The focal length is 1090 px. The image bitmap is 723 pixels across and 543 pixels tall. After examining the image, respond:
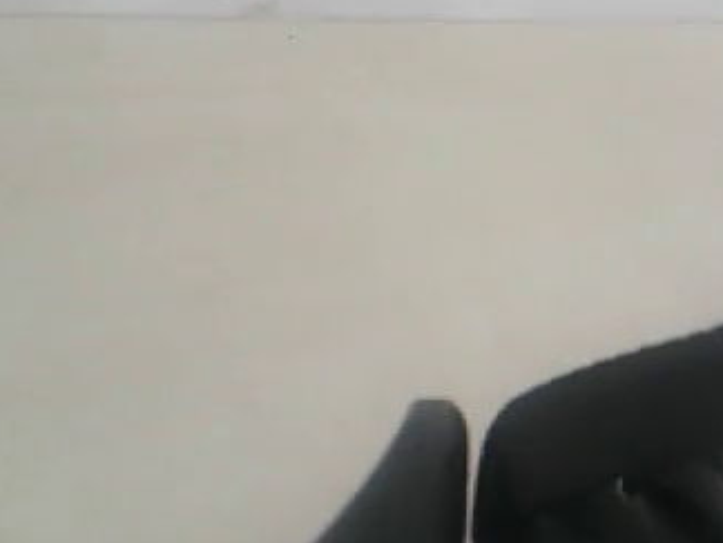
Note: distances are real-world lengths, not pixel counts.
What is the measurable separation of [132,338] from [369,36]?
0.279 meters

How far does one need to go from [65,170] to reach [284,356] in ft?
0.394

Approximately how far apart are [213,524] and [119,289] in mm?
104

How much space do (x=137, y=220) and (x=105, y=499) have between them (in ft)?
0.433

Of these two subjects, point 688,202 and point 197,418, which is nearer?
point 197,418

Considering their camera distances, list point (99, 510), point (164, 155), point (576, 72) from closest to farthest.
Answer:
point (99, 510) → point (164, 155) → point (576, 72)

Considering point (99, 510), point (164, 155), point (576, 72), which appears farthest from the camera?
point (576, 72)

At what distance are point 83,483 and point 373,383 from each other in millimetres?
114

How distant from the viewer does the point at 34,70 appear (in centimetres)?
49.8

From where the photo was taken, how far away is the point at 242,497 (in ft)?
1.197

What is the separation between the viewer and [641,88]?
27.13 inches

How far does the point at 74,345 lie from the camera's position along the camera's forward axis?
0.391m

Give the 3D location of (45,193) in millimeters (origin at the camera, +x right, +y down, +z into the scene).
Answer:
(-120, -31, 443)

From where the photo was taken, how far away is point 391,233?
0.493 m

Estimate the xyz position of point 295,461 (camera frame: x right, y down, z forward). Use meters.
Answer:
(-0.022, 0.064, 0.382)

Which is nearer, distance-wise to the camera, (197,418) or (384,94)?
(197,418)

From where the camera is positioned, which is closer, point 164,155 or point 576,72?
point 164,155

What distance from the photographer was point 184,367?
398 millimetres

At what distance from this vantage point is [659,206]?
1.922 ft

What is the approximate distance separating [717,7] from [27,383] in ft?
2.057

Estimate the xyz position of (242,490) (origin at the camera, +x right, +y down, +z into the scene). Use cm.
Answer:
(-3.8, 7.1, 36.7)

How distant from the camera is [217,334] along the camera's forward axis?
1.360 feet

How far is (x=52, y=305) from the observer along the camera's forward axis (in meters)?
0.402
